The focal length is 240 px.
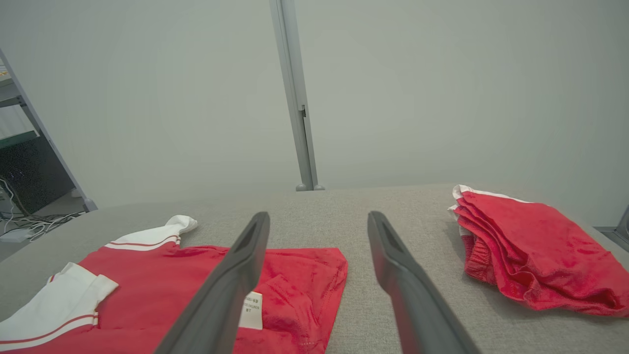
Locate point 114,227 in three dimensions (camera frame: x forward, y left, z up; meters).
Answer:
(0.477, 0.398, -0.064)

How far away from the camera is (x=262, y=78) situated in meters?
0.700

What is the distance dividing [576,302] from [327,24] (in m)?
0.687

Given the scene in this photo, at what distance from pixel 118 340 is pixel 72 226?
468mm

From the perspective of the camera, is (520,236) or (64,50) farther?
(64,50)

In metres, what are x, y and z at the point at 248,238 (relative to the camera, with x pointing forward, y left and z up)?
(0.090, 0.024, -0.016)

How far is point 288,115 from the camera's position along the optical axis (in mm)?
740

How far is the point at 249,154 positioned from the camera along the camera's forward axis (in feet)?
2.695

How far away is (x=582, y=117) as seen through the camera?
1.938 ft

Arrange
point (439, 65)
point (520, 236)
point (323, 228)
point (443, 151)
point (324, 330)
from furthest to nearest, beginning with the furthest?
point (443, 151) > point (439, 65) > point (323, 228) > point (520, 236) > point (324, 330)

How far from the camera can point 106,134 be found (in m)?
0.862

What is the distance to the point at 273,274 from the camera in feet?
0.918

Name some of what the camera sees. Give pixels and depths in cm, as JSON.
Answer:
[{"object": "garment", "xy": [162, 285], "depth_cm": 28.3}]

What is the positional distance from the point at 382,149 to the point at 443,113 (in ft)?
0.603

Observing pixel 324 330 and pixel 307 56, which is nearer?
pixel 324 330

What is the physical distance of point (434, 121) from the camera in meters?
0.665

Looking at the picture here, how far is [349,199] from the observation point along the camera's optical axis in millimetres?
454
